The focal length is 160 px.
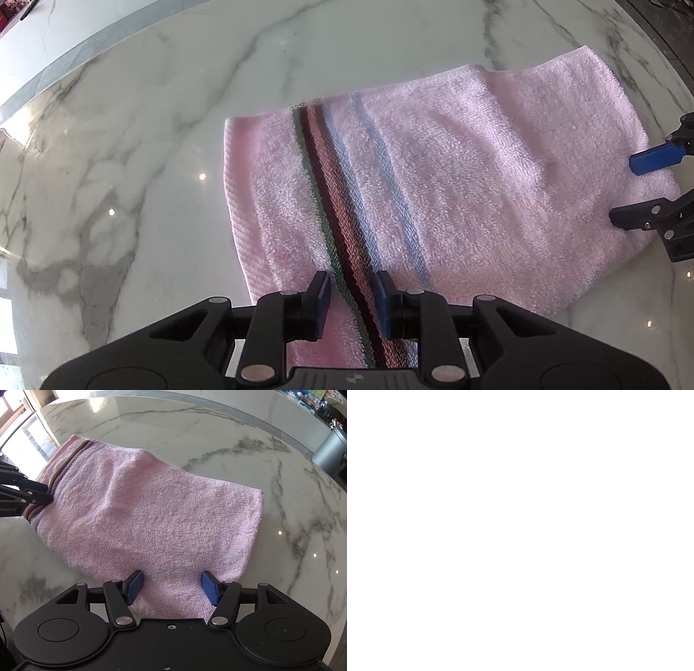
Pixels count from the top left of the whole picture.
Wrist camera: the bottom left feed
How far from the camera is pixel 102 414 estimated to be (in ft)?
0.89

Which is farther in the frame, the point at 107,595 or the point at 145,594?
the point at 145,594

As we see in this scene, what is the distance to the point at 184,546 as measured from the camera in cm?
14.8

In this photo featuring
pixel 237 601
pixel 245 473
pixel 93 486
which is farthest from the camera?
pixel 245 473

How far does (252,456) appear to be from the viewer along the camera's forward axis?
0.23 meters

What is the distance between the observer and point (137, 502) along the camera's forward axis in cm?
16.2

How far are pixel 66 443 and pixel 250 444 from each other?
1.096ft

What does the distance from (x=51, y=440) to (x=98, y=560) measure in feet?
1.18

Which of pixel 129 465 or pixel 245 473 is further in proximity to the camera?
pixel 245 473

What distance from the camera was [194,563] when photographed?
143 mm

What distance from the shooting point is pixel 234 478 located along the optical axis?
0.21 meters

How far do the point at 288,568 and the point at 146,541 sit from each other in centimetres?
18.3

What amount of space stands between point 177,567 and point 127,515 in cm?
7.4

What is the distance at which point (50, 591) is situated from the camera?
0.16m

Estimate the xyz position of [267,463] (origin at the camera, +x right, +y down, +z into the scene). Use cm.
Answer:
(16.4, -12.6, 22.5)

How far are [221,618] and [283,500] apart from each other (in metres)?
0.23

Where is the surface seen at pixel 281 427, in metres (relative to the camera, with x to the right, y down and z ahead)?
(0.848, -0.851, 0.837)

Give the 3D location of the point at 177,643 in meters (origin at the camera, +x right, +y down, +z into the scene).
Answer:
(0.002, 0.036, 0.046)

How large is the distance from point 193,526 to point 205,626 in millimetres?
107

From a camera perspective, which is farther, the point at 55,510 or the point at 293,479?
the point at 293,479

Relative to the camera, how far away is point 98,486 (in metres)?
0.18

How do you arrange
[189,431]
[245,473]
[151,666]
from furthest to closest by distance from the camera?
[189,431]
[245,473]
[151,666]

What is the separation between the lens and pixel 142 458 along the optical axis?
17.0 cm
